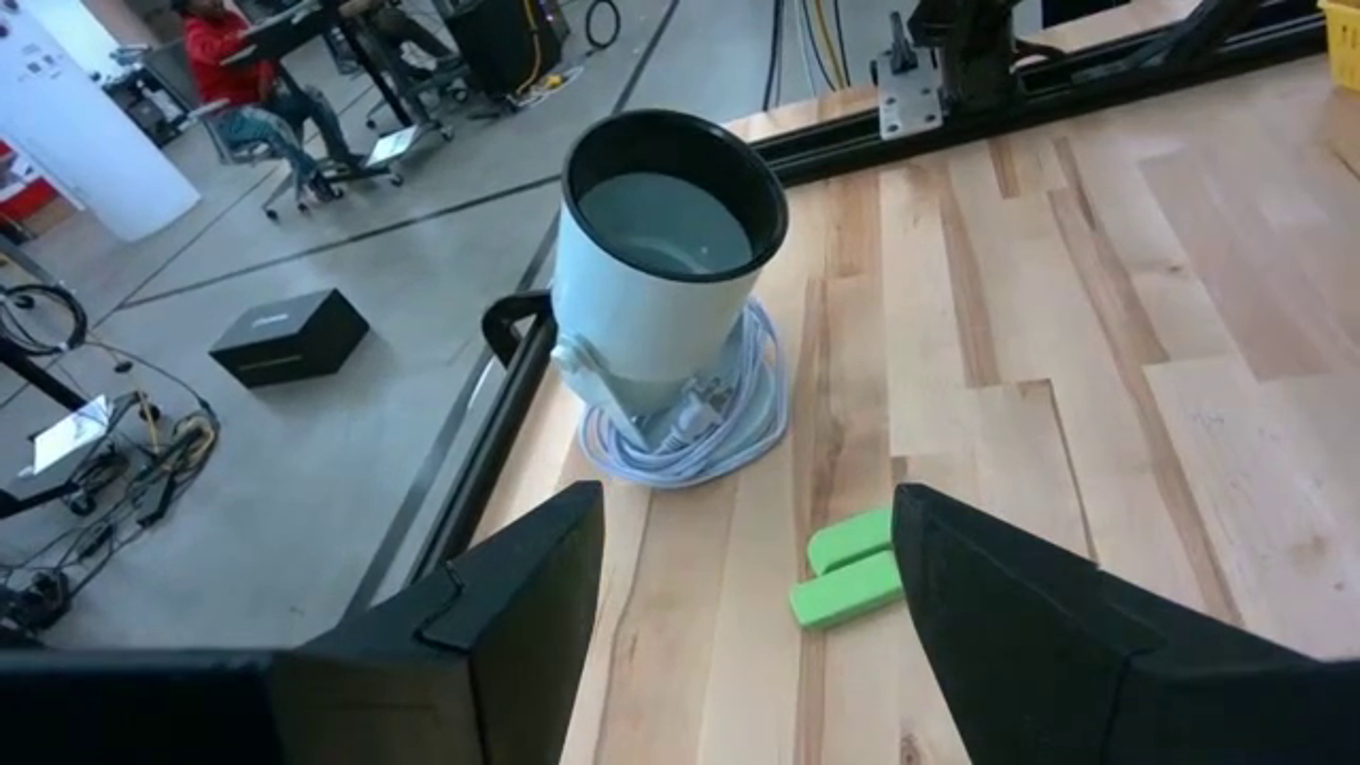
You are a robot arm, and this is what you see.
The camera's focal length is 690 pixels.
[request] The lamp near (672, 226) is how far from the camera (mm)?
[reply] 406
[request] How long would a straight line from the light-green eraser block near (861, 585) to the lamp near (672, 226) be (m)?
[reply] 0.225
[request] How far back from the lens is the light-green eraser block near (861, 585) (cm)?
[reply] 32.4
